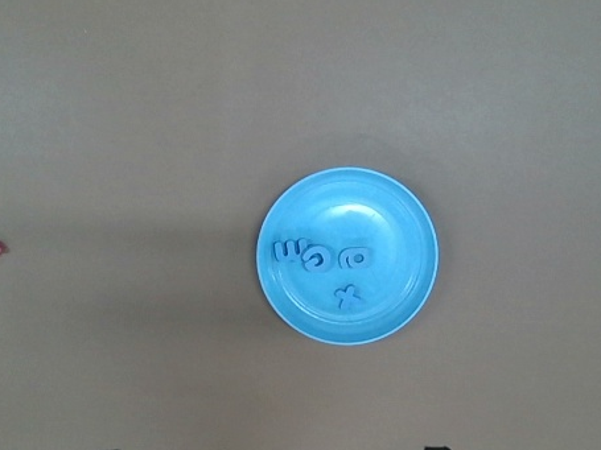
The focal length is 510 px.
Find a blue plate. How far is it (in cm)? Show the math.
Pixel: (346, 243)
Opposite edges: (256, 256), (437, 256)
Apparent span = 437 - 256 = 181 px
True span ≈ 19.8 cm
Depth = focal length · true span / apparent span = 510 · 19.8 / 181 = 55.8 cm
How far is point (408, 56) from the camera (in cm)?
53.6
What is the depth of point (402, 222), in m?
0.567
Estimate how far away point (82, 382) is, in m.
0.635
